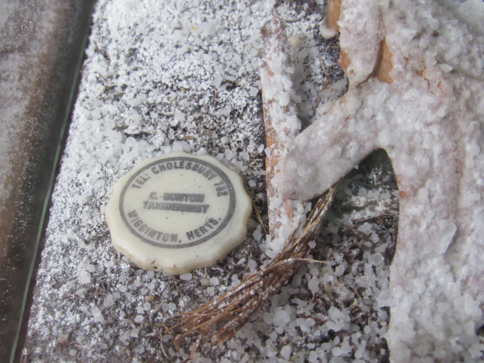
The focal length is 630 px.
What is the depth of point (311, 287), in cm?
12.1
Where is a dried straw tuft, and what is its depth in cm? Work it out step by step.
Pixel: (254, 285)
Endpoints: (177, 346), (338, 185)
Apparent span = sqrt((338 - 177)^2 + (346 - 185)^2) = 228 px
Actual span: about 4.2 cm
Distance = focal length * actual span / apparent span = 630 * 4.2 / 228 = 11.6 cm
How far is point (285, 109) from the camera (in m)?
0.13
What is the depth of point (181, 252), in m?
0.12
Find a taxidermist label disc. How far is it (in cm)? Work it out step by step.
Pixel: (178, 212)
Endpoints: (107, 222), (249, 202)
Apparent span = sqrt((249 - 107)^2 + (222 - 202)^2) = 143 px
Actual span: about 2.9 cm
Distance = focal length * actual span / apparent span = 630 * 2.9 / 143 = 12.8 cm
